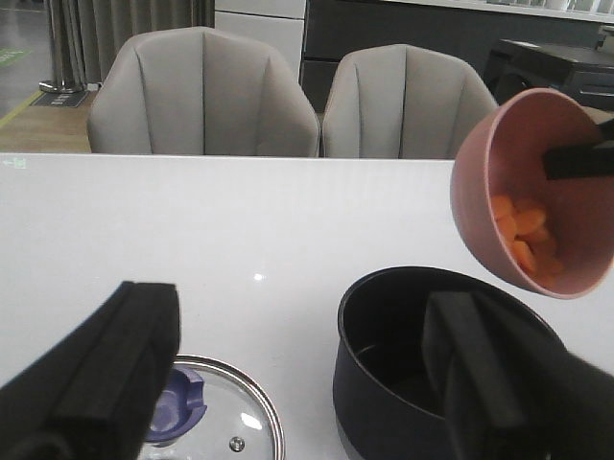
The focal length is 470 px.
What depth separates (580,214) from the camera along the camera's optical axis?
1.086 feet

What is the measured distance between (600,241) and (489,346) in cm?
28.3

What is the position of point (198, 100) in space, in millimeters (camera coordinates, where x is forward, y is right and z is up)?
(1089, -253, 251)

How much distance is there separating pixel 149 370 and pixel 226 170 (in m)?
0.726

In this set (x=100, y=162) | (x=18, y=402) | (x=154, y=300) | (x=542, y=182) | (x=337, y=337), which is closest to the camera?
(x=18, y=402)

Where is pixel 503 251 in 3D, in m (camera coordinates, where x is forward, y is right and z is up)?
(0.268, 0.111, -0.024)

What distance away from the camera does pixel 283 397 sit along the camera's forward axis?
390 mm

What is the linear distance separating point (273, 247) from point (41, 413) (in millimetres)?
532

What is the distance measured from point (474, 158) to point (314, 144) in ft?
2.591

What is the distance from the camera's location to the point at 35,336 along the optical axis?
0.427 m

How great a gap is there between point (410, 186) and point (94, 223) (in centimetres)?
49.7

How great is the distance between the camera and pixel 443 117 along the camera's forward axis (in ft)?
3.898

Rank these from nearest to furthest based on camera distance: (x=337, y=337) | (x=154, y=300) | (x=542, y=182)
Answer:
(x=154, y=300) → (x=542, y=182) → (x=337, y=337)

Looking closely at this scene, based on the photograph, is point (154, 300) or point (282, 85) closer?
point (154, 300)

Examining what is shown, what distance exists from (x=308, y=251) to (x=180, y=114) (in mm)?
618

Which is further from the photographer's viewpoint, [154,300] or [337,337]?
[337,337]

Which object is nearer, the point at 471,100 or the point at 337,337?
the point at 337,337

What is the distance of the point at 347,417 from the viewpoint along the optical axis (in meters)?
0.347

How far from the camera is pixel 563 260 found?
1.070 feet

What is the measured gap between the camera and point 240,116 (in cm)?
109.6

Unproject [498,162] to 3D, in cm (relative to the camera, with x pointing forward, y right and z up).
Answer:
(34.2, 13.8, 3.3)

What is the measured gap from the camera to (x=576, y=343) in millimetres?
490

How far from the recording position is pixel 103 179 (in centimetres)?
71.7
